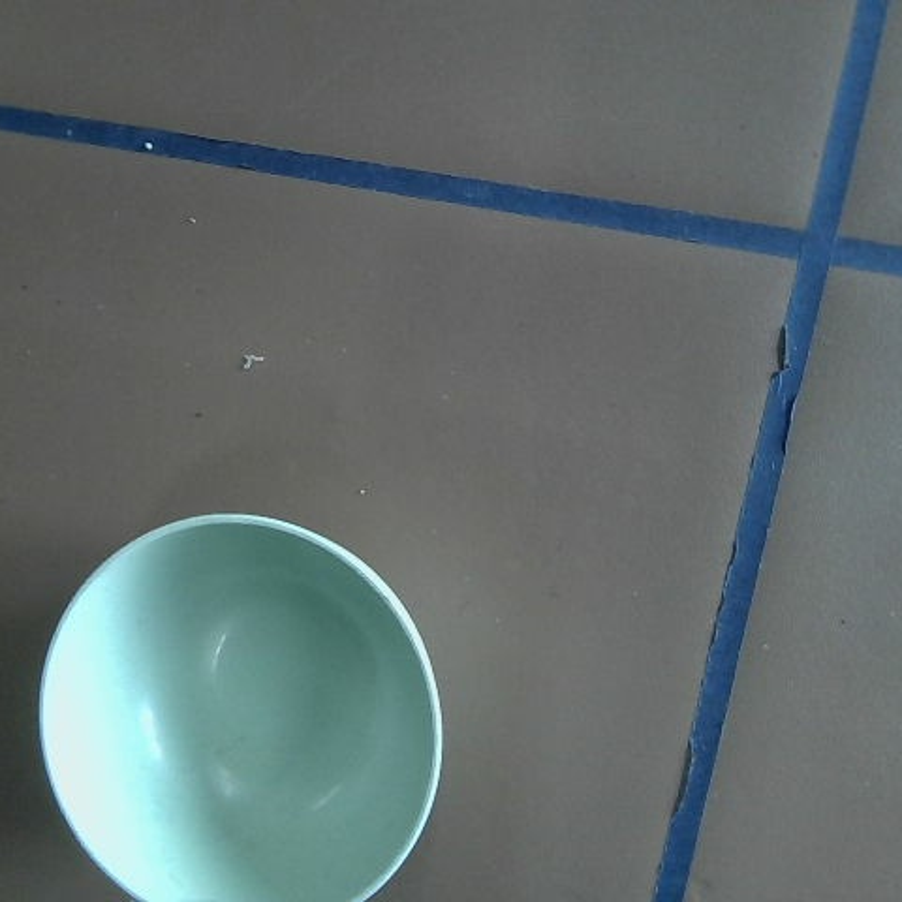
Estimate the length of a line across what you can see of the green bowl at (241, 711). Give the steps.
True span: about 13.3 cm
Edges: (40, 708), (438, 708)
Apparent span = 438 - 40 = 398 px
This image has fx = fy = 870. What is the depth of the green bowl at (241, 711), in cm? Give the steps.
Depth = focal length * true span / apparent span = 870 * 13.3 / 398 = 29.1 cm
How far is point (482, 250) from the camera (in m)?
0.315
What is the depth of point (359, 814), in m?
0.294
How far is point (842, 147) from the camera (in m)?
0.294
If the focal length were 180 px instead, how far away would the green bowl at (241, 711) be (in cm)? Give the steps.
Depth = focal length * true span / apparent span = 180 * 13.3 / 398 = 6.0 cm
